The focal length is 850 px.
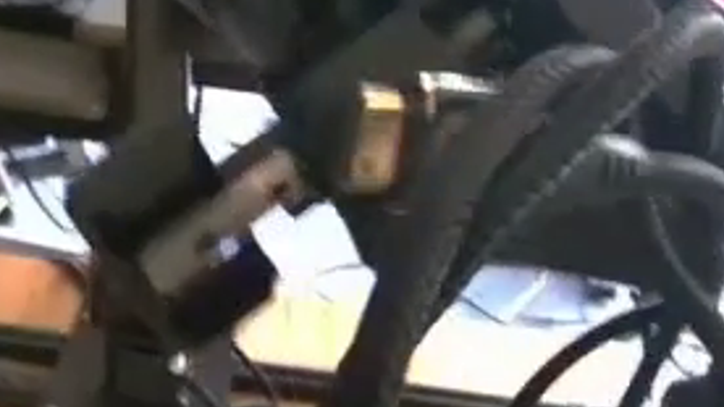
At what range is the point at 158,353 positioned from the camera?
55.9 centimetres

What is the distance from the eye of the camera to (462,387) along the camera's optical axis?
68.3 cm

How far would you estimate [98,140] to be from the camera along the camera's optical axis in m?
0.893

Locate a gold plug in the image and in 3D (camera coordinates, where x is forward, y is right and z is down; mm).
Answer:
(381, 119), at (179, 3, -17)

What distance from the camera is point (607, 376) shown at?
0.732 m

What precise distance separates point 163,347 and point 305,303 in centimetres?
20.7

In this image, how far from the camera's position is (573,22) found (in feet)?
0.640

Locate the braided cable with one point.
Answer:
(423, 269)

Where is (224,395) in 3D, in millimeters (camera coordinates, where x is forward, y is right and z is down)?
(602, -100, 139)

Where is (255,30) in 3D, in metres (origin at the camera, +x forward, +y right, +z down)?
(0.235, -0.030, -0.047)

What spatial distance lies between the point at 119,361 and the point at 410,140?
435mm

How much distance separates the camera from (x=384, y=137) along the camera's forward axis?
0.180 meters

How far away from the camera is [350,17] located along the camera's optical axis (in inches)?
8.40

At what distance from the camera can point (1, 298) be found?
67.3 cm
